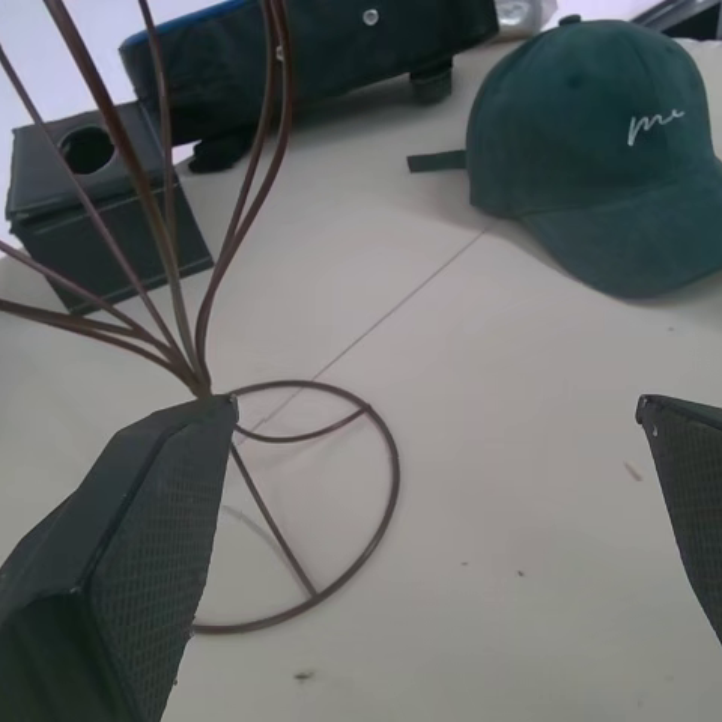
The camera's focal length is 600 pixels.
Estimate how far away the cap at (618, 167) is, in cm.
38.9
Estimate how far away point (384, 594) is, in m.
0.253
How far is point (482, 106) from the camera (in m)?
0.436
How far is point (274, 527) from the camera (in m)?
0.283
